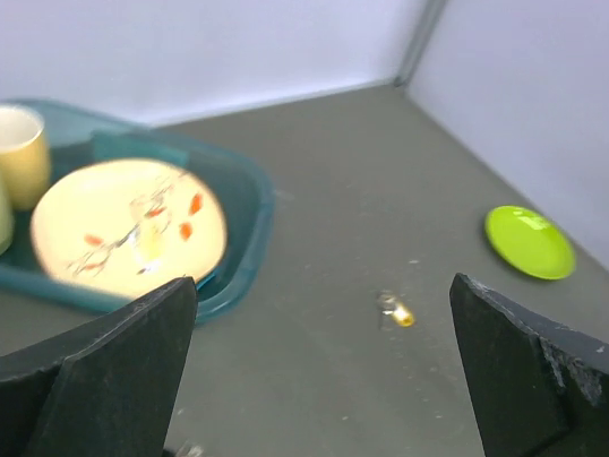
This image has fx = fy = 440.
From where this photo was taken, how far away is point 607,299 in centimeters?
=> 68.1 cm
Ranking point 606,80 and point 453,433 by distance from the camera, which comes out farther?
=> Point 606,80
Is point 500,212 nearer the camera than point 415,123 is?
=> Yes
